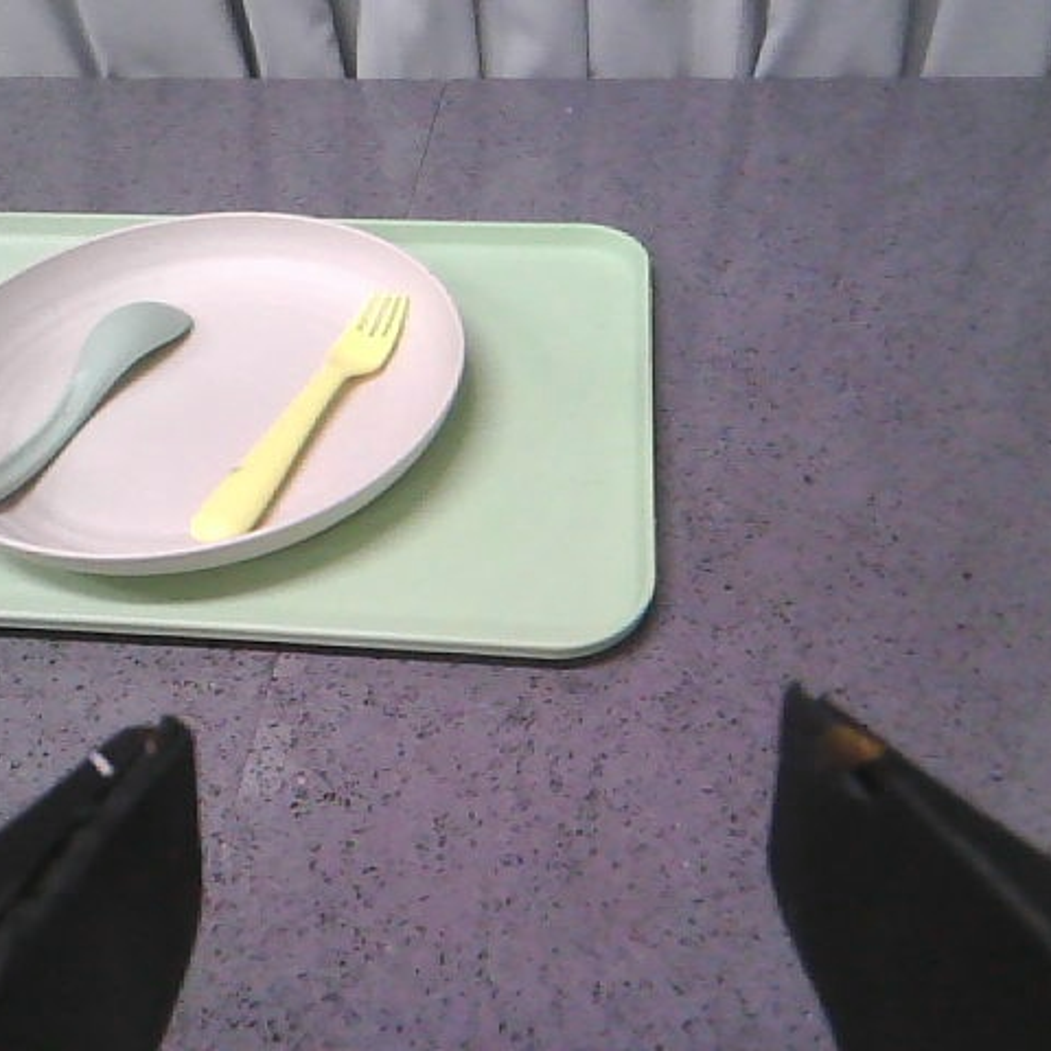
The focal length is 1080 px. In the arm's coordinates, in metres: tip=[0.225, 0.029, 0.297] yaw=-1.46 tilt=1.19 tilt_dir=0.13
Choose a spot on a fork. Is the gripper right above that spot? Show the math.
Fork: at (237, 502)
Spot straight below the gripper: below the picture
Error right in the picture ~ -0.099 m
Error up in the picture ~ 0.233 m
Picture right, in the arm's axes = (cos(yaw), sin(yaw)) = (cos(-1.46), sin(-1.46)) = (0.111, -0.994)
Picture up, in the arm's axes = (-sin(yaw), cos(yaw)) = (0.994, 0.111)
Move = error right * picture right + error up * picture up = -0.099 * (0.111, -0.994) + 0.233 * (0.994, 0.111) = (0.221, 0.124) m
New position = tip + move = (0.225, 0.029) + (0.221, 0.124) = (0.446, 0.153) m
Distance to move = sqrt(0.221**2 + 0.124**2) = 0.253 m
Lined up (within 0.02 m)? 0.253 >= 0.02, so no
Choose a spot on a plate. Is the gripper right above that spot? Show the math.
Plate: at (272, 285)
Spot straight below the gripper: below the picture
Error right in the picture ~ -0.103 m
Error up in the picture ~ 0.384 m
Picture right, in the arm's axes = (cos(yaw), sin(yaw)) = (cos(-1.46), sin(-1.46)) = (0.111, -0.994)
Picture up, in the arm's axes = (-sin(yaw), cos(yaw)) = (0.994, 0.111)
Move = error right * picture right + error up * picture up = -0.103 * (0.111, -0.994) + 0.384 * (0.994, 0.111) = (0.370, 0.145) m
New position = tip + move = (0.225, 0.029) + (0.370, 0.145) = (0.595, 0.174) m
Distance to move = sqrt(0.370**2 + 0.145**2) = 0.397 m
Lined up (within 0.02 m)? 0.397 >= 0.02, so no
